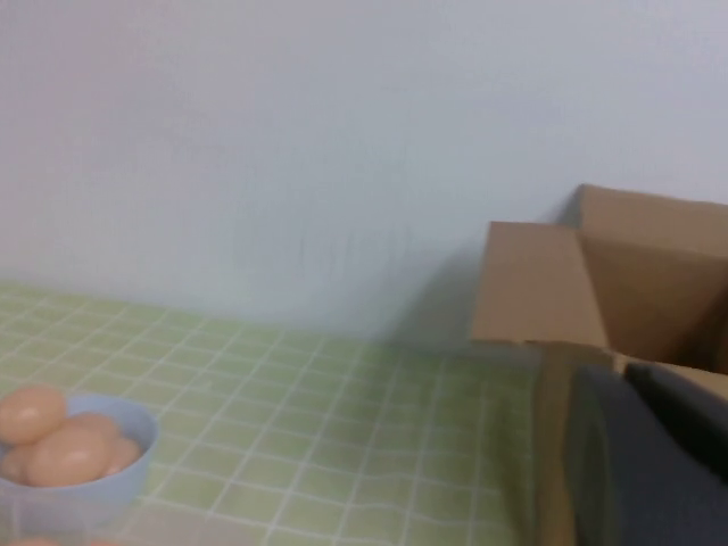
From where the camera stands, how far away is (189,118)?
754 millimetres

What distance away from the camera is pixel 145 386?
2.179ft

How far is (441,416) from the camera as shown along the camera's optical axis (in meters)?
0.659

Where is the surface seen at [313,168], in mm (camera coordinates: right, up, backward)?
(-45, 121, -743)

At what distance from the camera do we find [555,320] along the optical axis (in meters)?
0.434

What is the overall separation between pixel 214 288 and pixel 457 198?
1.018 ft

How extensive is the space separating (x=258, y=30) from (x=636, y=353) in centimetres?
49.1

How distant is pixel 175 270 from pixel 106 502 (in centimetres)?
39.5

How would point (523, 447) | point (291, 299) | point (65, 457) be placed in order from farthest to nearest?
point (291, 299) > point (523, 447) > point (65, 457)

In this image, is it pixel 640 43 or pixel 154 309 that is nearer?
pixel 640 43

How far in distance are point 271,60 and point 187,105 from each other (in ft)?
0.360

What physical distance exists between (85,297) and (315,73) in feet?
1.312

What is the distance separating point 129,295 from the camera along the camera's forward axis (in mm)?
853

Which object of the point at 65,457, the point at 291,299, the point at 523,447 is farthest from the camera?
the point at 291,299

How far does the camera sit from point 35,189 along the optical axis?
830 millimetres

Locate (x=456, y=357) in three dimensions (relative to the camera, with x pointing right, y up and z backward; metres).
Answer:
(0.117, -0.088, -0.787)

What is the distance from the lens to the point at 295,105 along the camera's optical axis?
72.1cm

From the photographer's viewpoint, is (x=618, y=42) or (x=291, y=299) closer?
(x=618, y=42)

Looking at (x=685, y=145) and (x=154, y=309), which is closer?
(x=685, y=145)

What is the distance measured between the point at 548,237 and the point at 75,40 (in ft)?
1.769

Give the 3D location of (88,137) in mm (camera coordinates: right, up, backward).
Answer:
(-304, 164, -791)

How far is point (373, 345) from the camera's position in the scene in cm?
79.8

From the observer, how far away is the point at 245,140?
74.9 centimetres
